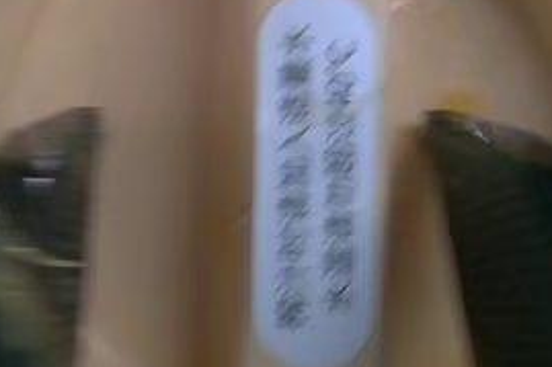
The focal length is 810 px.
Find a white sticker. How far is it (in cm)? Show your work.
Position in the image: (317, 91)
Endpoints: (255, 178), (374, 180)
Size in pixels = sqrt((374 - 255)**2 + (180 - 178)**2) = 119 px
Real size ~ 1.3 cm
Distance from the camera = focal length * real size / size in pixels = 810 * 1.3 / 119 = 8.8 cm
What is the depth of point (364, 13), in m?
0.093
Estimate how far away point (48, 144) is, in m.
0.094
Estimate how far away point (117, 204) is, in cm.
11.0
